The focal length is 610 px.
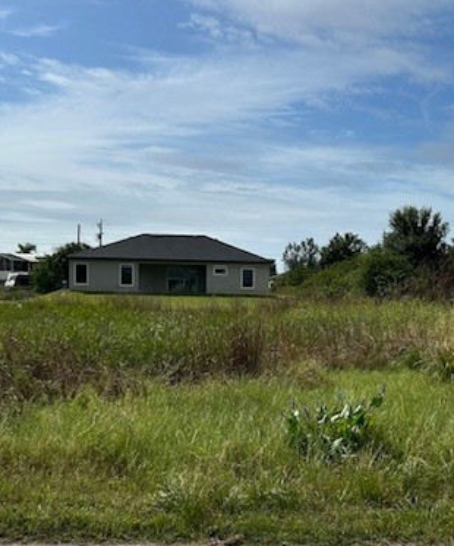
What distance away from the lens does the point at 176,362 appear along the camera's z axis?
8.68 metres

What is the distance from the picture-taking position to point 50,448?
4848 millimetres

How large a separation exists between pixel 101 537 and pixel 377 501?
187cm

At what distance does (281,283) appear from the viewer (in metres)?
58.2

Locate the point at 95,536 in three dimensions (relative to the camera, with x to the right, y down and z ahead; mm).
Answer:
(-767, 1540, 3442)

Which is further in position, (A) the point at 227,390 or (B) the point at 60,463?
(A) the point at 227,390

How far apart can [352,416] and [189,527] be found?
6.45 ft

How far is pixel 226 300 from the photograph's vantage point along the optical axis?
29.0 m

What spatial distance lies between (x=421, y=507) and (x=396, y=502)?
167 millimetres

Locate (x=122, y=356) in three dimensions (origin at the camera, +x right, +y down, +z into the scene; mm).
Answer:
(-1479, 1188, 8572)

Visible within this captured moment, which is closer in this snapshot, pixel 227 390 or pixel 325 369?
pixel 227 390

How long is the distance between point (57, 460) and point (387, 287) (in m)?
27.5

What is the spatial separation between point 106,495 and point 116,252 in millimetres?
40679

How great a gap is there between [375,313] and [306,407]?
9.20 m

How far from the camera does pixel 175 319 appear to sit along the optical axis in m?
12.7

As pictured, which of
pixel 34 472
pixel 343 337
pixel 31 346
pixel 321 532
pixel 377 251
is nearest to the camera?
pixel 321 532

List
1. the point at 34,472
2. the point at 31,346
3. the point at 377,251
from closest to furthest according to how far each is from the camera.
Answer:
the point at 34,472 → the point at 31,346 → the point at 377,251

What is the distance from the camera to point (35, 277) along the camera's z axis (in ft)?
161

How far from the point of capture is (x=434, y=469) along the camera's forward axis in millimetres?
4489

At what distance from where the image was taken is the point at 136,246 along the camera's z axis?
4527 centimetres

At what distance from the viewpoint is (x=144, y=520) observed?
3.62 m

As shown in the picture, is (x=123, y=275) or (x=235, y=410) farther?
(x=123, y=275)

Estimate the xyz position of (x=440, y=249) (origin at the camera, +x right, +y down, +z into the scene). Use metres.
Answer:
(13.33, -1.39, 38.66)
